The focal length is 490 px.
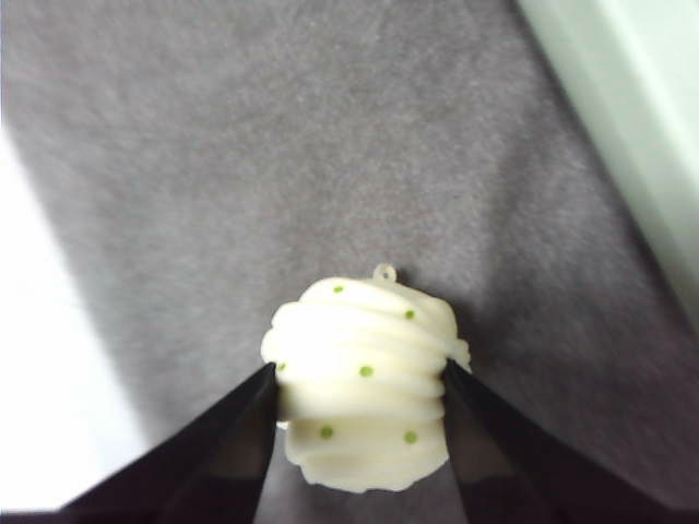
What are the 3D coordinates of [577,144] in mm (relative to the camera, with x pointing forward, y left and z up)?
(149, -66, 35)

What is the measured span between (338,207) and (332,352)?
5.4cm

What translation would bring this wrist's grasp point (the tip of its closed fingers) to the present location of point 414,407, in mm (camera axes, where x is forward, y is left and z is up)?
(-14, -11, -3)

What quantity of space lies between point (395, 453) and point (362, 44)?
0.119 metres

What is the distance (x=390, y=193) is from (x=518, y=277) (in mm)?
46

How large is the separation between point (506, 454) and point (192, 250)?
10.9 cm

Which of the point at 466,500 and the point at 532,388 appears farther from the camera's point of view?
the point at 532,388

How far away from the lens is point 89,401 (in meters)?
0.149

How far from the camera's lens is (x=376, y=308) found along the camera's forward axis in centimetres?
11.9

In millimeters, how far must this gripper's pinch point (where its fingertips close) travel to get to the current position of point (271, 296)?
42

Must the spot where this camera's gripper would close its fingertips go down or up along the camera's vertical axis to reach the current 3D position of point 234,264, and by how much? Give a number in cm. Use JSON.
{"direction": "up", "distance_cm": 2.8}

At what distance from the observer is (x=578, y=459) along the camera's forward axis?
0.078 metres

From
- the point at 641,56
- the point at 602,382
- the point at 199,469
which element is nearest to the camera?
the point at 199,469

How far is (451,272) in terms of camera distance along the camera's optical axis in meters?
0.148

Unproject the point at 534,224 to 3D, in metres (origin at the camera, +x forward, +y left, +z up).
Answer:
(0.148, -0.053, 0.011)

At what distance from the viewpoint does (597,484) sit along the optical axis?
0.071 m

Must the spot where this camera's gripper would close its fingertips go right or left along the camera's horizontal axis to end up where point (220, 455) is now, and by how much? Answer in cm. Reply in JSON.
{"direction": "left", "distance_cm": 2.4}

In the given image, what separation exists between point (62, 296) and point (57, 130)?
52mm

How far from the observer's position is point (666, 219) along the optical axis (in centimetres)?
10.5

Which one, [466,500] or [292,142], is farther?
[292,142]

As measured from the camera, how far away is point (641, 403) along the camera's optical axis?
14.4 centimetres

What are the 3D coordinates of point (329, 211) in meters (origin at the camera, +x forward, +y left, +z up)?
(0.150, 0.009, 0.015)

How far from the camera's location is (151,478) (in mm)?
74

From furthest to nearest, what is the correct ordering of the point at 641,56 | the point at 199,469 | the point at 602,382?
the point at 602,382 → the point at 641,56 → the point at 199,469

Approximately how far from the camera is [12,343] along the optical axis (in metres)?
0.151

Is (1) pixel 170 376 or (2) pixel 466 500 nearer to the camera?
(2) pixel 466 500

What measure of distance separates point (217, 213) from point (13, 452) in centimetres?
9.5
